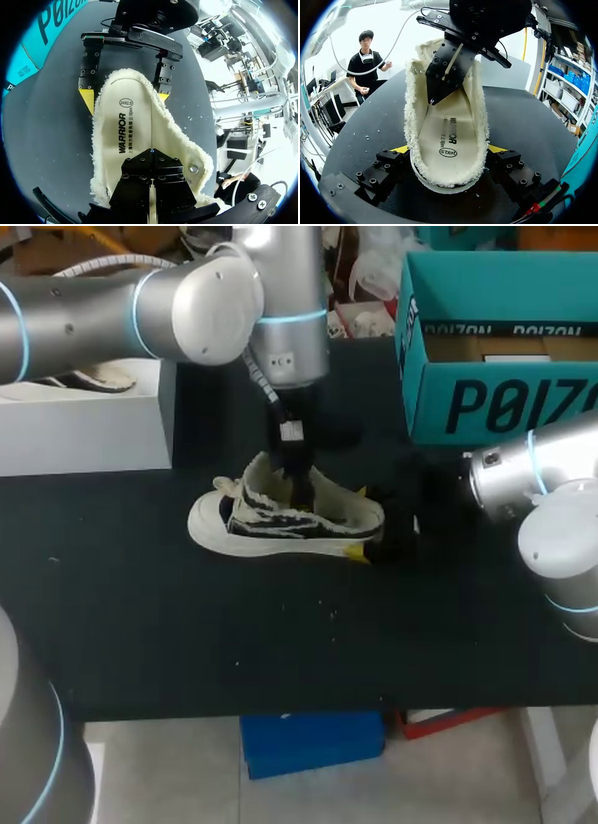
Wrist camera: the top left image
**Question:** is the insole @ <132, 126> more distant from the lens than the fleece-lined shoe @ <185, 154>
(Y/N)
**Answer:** Y.

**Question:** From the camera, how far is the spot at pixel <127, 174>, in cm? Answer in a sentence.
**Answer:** From the viewpoint of this photo, the spot at pixel <127, 174> is 6.8 cm away.

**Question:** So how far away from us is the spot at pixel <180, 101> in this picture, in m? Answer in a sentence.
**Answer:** In camera coordinates, the spot at pixel <180, 101> has a depth of 0.196 m.

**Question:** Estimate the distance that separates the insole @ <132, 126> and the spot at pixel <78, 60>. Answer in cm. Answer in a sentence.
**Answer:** distance from the insole @ <132, 126> to the spot at pixel <78, 60> is roughly 15.3 cm

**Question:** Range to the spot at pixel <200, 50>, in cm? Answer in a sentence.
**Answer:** Measured from the camera, the spot at pixel <200, 50> is 152.6 cm away.

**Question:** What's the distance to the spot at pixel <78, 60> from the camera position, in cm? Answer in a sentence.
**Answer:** In camera coordinates, the spot at pixel <78, 60> has a depth of 11.6 cm.

